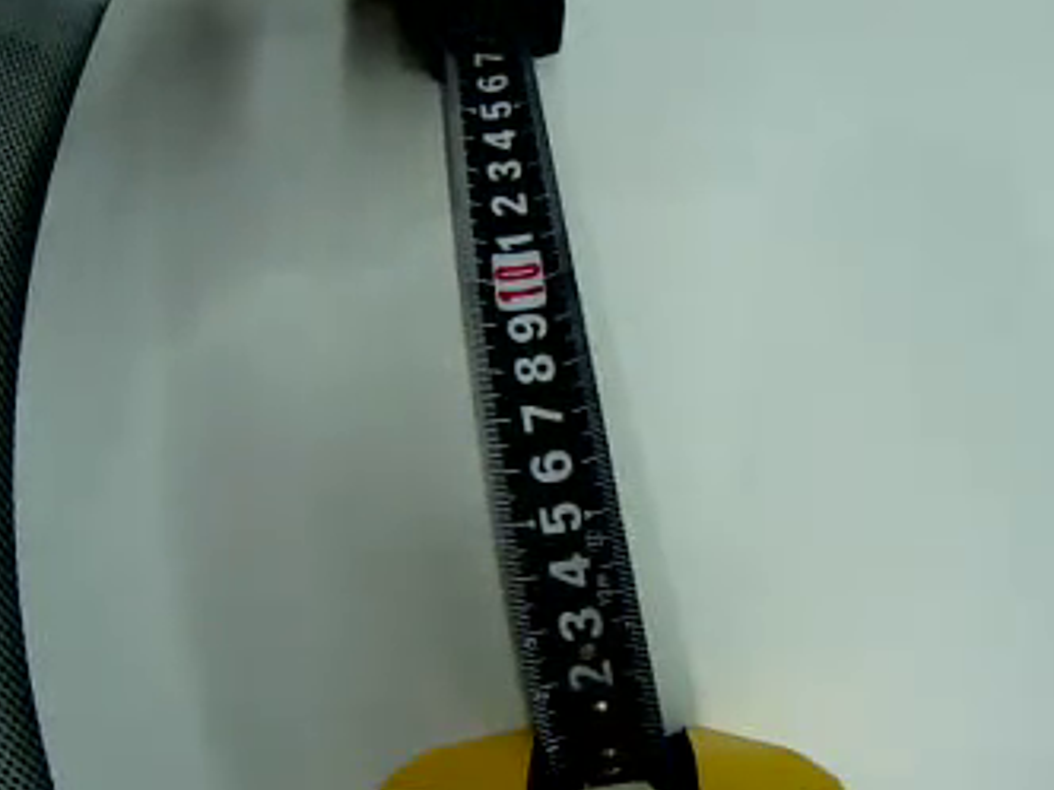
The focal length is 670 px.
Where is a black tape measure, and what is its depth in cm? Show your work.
Position in the image: (563, 553)
Opposite edges: (480, 423), (598, 400)
Size in the image = √((598 - 480)² + (423 - 400)²) = 120 px
Physical size ≈ 2.3 cm
Depth = focal length × physical size / size in the image = 670 × 2.3 / 120 = 12.8 cm
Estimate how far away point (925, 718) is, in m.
0.122
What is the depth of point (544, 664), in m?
0.113
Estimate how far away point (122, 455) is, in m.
0.147
